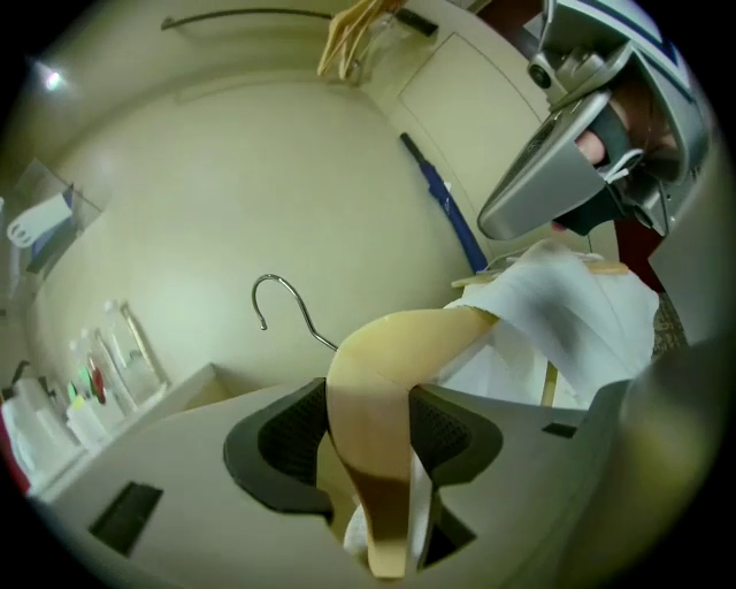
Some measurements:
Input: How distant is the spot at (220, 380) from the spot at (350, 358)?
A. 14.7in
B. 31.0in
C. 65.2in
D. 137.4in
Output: A.
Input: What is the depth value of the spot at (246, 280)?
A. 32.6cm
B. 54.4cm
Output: A.
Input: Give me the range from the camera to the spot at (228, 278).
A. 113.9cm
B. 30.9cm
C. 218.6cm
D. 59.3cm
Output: B.
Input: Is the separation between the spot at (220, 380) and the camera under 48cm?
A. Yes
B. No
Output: A.
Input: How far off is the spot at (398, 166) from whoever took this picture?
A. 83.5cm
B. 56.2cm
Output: B.
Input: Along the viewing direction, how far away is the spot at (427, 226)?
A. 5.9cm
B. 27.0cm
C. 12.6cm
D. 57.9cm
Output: D.
